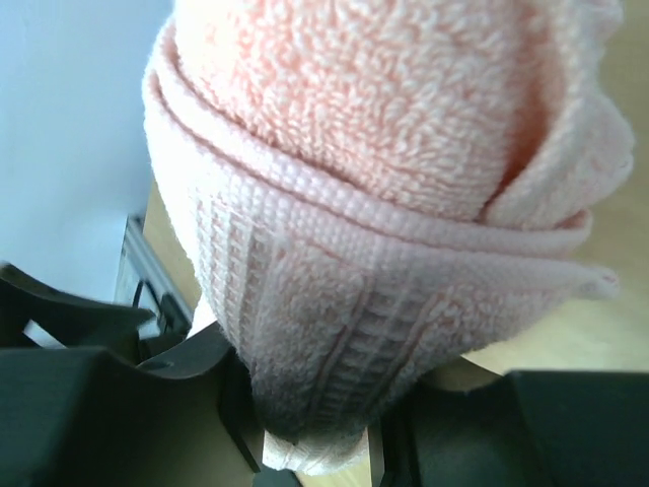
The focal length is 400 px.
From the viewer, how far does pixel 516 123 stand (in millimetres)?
64

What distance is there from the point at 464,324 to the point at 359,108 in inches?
1.63

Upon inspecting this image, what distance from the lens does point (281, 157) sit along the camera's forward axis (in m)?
0.064

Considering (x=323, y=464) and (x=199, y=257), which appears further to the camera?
(x=323, y=464)

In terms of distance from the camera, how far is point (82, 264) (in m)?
0.731

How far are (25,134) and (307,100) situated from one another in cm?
67.1

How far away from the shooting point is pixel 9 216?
0.609 m

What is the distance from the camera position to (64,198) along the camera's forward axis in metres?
0.644

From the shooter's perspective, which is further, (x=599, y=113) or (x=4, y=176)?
(x=4, y=176)

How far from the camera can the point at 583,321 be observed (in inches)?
8.73

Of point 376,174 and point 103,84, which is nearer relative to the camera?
point 376,174

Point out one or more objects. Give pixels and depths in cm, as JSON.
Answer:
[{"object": "rolled towel", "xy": [384, 172], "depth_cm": 6.4}]

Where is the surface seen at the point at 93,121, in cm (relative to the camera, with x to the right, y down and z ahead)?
(-35.8, -18.8, 60.6)

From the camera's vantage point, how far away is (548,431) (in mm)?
31

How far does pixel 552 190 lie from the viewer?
0.224 ft

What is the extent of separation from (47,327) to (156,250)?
33.1cm

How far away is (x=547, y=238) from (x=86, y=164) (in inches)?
28.25

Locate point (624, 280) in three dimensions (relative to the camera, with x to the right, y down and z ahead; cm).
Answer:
(15.7, 2.0, 20.7)
